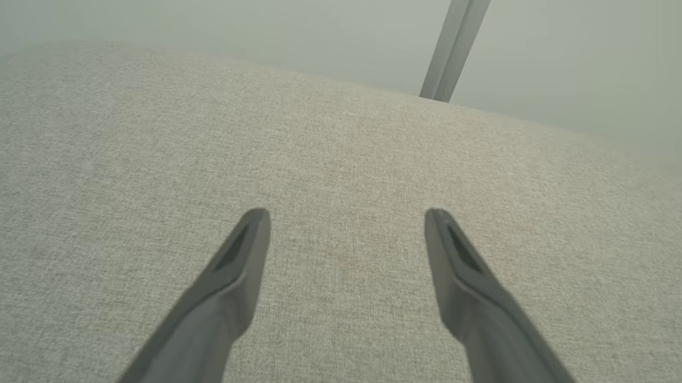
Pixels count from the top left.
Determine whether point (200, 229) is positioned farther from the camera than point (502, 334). yep
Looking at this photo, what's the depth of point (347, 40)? 26.7 inches
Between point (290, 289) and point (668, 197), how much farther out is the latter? 6.6 inches
